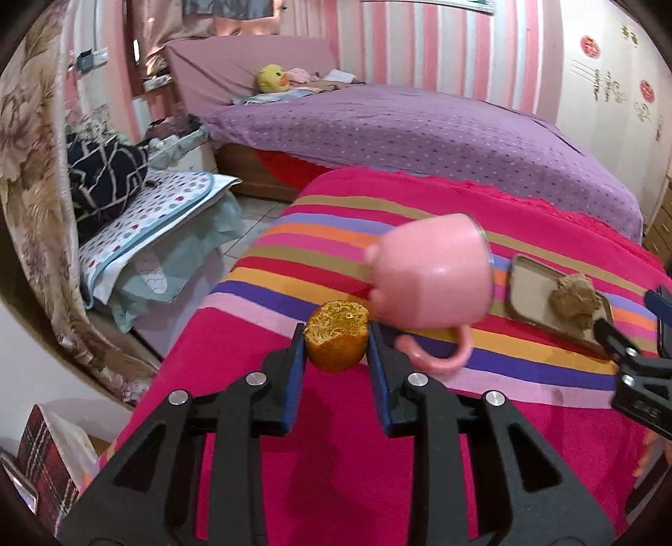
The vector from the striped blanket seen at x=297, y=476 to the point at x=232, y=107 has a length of 153 centimeters.
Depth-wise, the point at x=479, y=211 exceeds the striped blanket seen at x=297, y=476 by 16 centimeters.
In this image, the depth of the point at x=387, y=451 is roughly 12 centimeters.
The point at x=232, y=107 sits 114 centimeters from the camera.
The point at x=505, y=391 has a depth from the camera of 14 centimeters.
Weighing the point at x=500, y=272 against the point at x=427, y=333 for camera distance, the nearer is the point at x=427, y=333.
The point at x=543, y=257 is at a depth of 22 centimeters.
